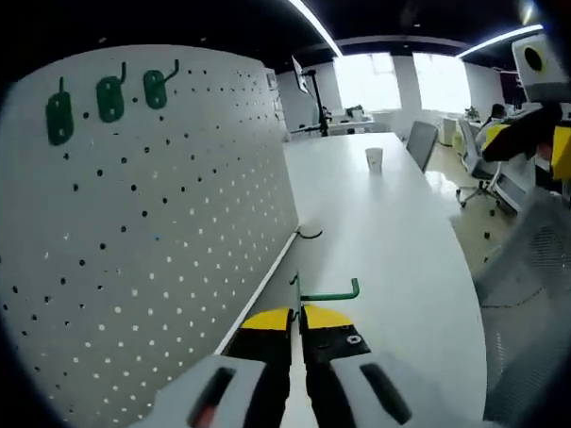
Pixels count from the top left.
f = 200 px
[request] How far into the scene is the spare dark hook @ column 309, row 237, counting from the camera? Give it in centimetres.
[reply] 42.1 centimetres
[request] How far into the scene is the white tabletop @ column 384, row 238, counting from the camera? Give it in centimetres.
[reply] 35.9 centimetres
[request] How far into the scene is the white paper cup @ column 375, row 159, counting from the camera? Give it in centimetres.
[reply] 67.6 centimetres
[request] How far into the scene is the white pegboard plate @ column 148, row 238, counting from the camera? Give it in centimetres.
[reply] 14.9 centimetres
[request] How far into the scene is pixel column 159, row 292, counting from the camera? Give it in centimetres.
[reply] 15.4 centimetres
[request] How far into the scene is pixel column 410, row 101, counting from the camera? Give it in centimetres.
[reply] 396.7 centimetres
